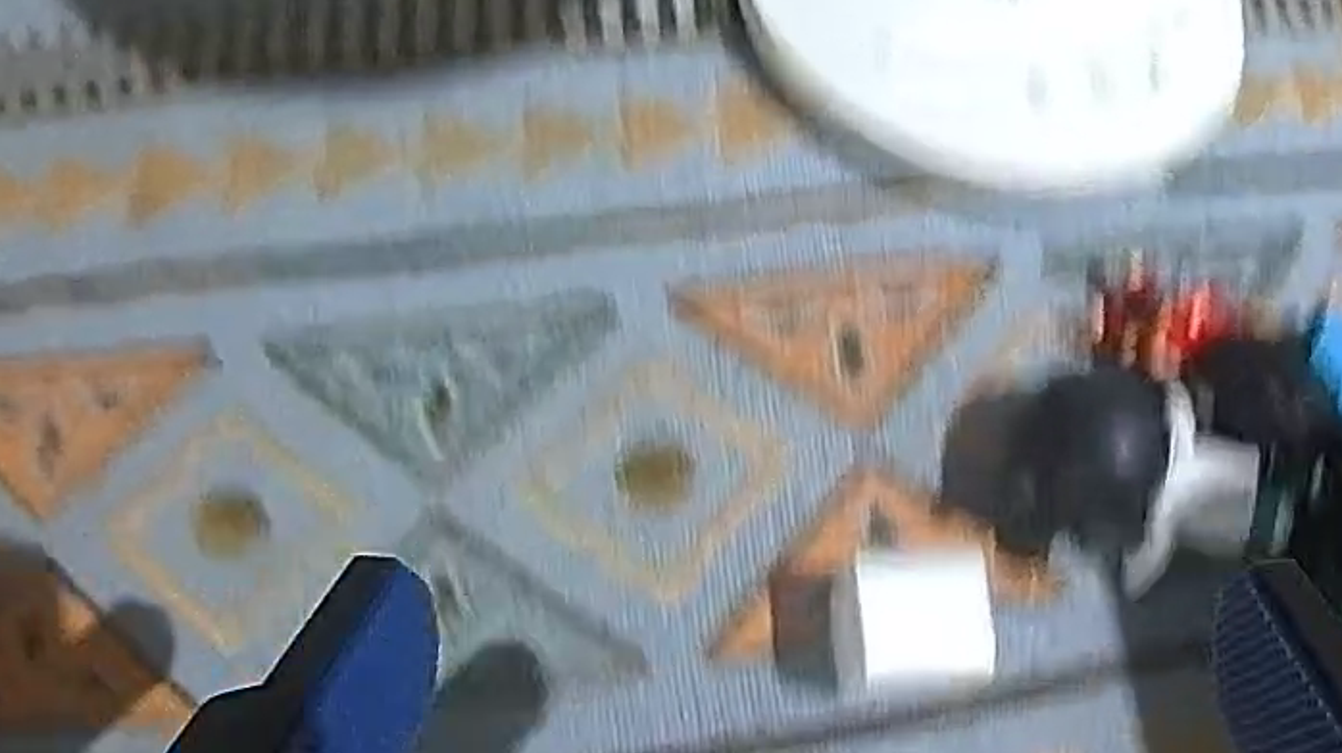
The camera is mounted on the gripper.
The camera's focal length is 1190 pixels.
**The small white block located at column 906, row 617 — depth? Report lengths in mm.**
About 231 mm

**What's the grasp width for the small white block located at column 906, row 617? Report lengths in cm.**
About 3.3 cm

